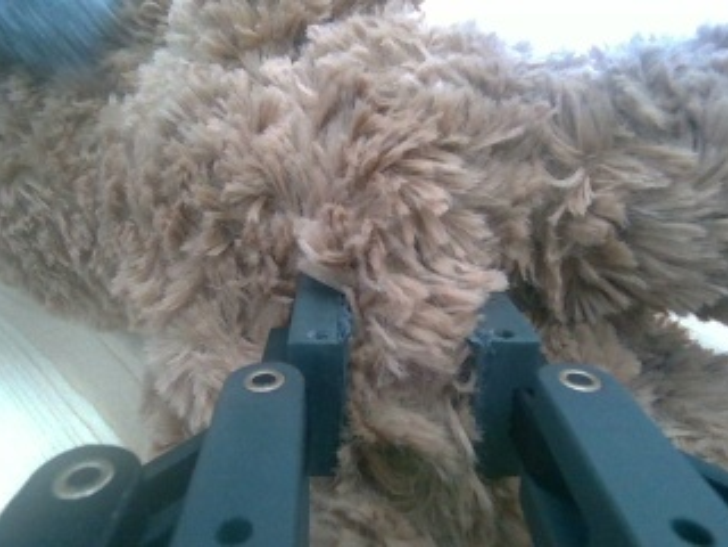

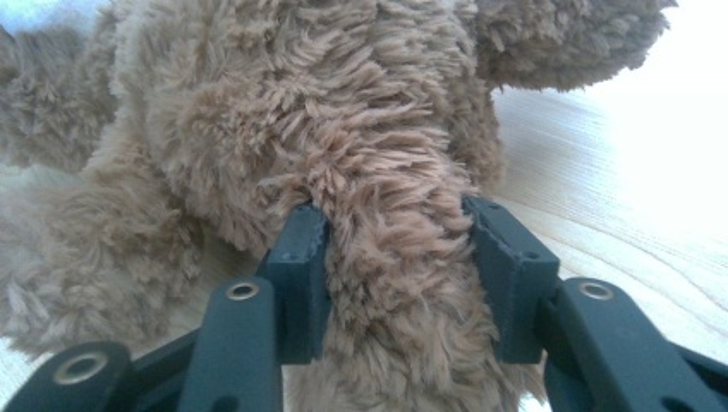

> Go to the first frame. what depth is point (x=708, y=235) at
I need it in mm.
90 millimetres
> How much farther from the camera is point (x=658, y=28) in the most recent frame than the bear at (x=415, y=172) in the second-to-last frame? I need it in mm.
29 millimetres
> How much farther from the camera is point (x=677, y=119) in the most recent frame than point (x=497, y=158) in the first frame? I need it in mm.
103 millimetres
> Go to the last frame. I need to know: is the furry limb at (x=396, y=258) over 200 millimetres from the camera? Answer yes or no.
no
